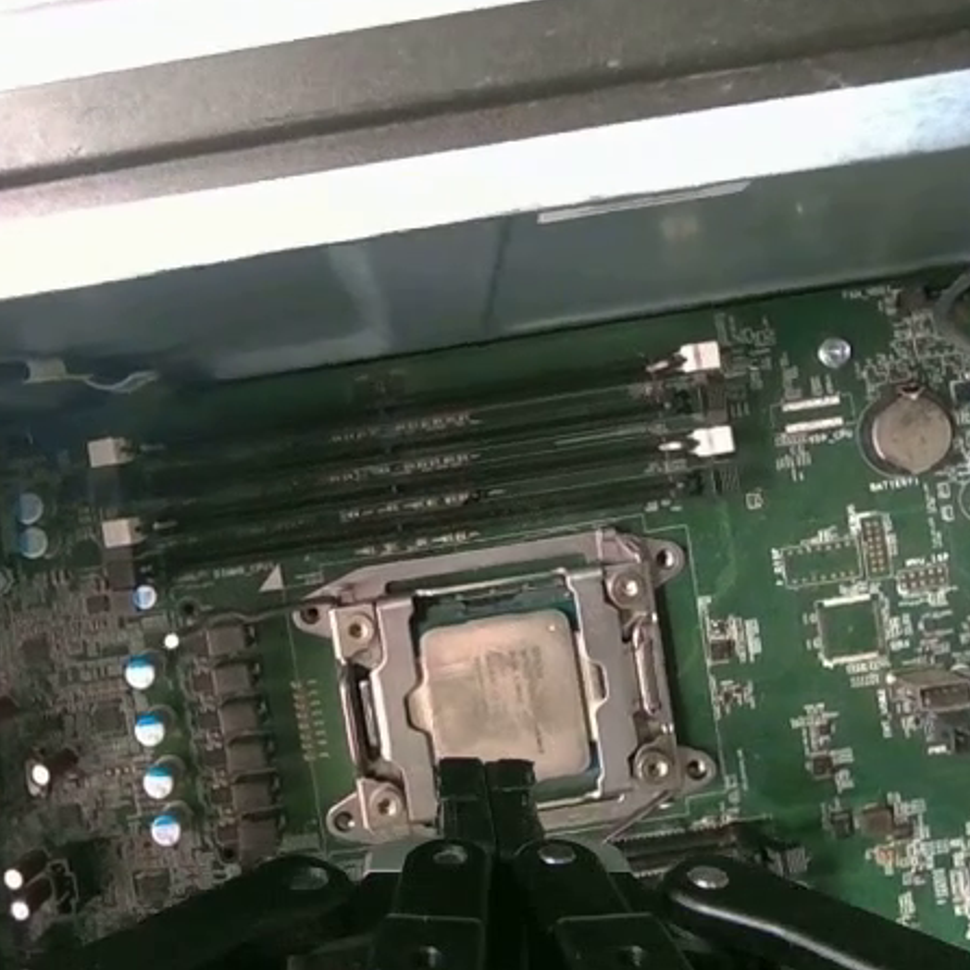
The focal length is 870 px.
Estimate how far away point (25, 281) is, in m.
0.079
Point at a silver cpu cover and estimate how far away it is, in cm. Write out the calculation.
Pixel: (555, 684)
Opposite edges: (346, 715), (664, 666)
Apparent size = sqrt((664 - 346)**2 + (715 - 666)**2) = 322 px
True size ~ 8.3 cm
Depth = focal length * true size / apparent size = 870 * 8.3 / 322 = 22.4 cm
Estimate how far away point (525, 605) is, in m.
0.223
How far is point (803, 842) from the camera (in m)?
0.226
